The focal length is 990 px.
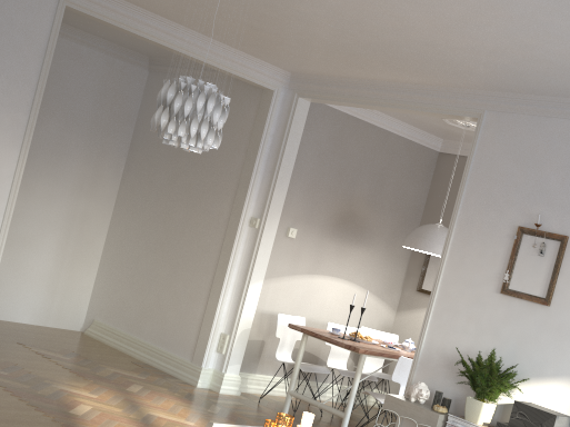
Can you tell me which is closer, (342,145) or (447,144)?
(342,145)

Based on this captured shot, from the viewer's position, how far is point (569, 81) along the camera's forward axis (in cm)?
592

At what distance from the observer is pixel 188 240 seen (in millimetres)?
8971

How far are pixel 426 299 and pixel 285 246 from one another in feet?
5.73

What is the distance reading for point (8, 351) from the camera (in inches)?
310

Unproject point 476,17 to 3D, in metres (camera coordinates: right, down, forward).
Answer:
(0.99, -1.01, 5.11)

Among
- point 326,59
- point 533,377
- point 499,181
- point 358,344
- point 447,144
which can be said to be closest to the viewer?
point 533,377

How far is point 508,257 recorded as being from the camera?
6561 mm

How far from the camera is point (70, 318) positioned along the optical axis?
983 cm

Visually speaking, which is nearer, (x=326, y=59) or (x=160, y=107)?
(x=160, y=107)

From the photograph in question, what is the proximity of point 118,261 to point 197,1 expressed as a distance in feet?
12.2

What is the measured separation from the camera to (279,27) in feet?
22.1

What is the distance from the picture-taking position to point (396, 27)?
19.1 ft

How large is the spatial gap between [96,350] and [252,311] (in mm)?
1556

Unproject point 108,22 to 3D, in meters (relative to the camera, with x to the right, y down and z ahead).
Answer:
(-1.28, -1.38, 7.42)

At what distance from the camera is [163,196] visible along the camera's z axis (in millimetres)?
9384

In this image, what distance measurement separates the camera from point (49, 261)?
9.60 meters

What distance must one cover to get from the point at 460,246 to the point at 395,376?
1233 mm

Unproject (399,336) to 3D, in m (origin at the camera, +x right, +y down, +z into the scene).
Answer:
(1.16, 1.24, 9.87)

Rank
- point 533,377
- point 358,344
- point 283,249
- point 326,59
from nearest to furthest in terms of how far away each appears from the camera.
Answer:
point 533,377, point 326,59, point 358,344, point 283,249

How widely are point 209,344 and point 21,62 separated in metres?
2.83

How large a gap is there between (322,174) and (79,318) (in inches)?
114

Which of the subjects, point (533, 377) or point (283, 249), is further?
point (283, 249)
